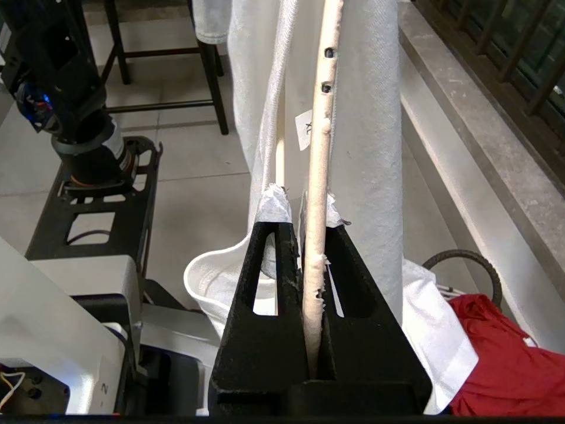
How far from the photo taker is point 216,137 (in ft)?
4.279

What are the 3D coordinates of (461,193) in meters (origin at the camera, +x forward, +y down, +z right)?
(0.937, -0.045, 0.432)

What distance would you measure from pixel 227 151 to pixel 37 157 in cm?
73.9

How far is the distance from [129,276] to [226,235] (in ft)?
1.956

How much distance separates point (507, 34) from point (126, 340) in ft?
3.423

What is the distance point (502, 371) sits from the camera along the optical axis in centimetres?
47.0

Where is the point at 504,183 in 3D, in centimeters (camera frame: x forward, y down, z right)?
(79.0, -5.8, 45.0)

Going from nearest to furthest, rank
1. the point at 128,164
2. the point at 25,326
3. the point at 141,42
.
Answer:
the point at 25,326 < the point at 128,164 < the point at 141,42

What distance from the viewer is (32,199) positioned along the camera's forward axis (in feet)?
4.034

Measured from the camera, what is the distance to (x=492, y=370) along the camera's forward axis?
0.472 meters

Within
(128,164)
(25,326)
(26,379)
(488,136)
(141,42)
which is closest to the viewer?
(25,326)

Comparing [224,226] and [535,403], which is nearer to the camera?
[535,403]

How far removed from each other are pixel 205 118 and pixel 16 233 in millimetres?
725

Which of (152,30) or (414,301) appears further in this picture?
(152,30)

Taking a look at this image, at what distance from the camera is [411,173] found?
1102 millimetres

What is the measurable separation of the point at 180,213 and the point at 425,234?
0.676m

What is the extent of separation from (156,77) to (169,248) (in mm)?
885

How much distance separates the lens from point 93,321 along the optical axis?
38.0cm

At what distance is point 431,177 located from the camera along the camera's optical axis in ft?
3.443

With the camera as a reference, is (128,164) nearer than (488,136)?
Yes

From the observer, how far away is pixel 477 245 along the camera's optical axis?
876 millimetres

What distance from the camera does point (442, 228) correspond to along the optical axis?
0.963 metres

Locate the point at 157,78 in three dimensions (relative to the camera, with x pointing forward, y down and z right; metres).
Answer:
(1.578, -0.562, -0.527)
